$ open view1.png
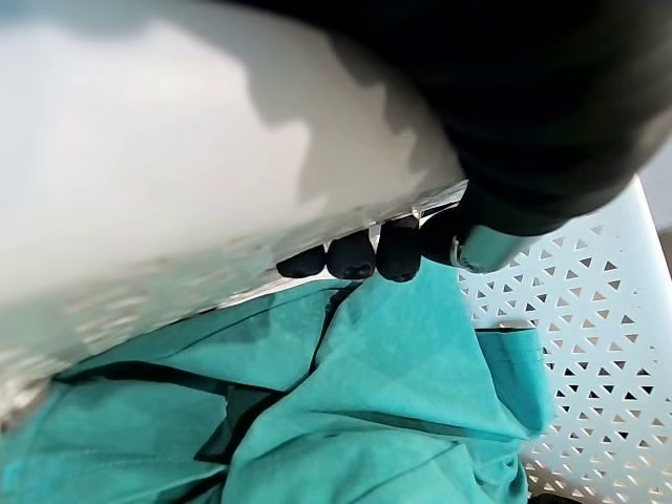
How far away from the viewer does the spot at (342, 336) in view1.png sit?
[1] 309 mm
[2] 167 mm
2
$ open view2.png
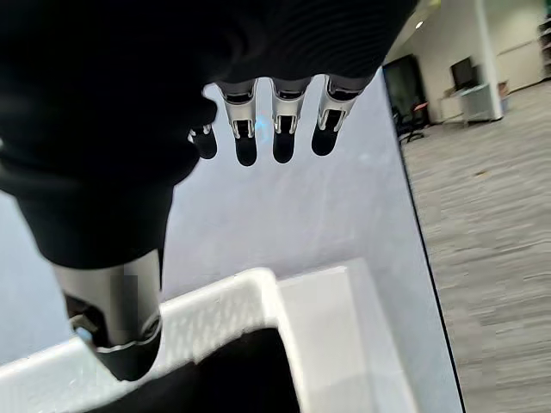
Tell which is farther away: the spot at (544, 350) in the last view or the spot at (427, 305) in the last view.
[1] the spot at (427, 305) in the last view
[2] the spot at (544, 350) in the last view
2
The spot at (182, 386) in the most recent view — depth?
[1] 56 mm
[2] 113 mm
2
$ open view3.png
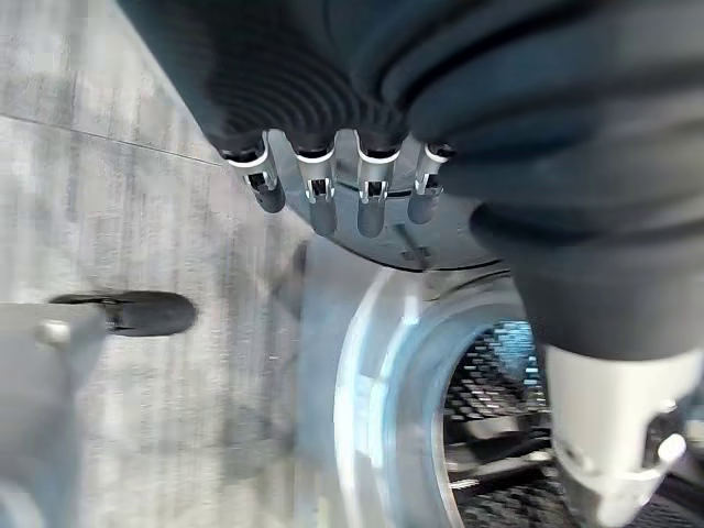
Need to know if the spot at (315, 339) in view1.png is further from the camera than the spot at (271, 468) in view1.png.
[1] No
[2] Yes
2
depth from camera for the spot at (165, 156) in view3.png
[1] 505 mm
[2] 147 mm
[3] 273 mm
1
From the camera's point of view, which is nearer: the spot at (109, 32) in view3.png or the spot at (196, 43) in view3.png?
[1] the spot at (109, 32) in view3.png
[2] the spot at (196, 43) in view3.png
2
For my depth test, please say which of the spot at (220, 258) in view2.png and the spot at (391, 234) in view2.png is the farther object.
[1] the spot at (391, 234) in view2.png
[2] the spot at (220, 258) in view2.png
2
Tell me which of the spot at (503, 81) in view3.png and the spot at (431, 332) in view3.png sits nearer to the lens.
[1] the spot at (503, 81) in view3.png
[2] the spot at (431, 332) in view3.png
1
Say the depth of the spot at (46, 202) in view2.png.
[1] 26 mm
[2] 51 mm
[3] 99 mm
2
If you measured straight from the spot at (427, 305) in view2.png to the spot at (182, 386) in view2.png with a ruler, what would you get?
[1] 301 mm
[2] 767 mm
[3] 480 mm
3
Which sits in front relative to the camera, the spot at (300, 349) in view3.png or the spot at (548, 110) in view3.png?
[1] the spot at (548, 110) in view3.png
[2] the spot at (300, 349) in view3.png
1
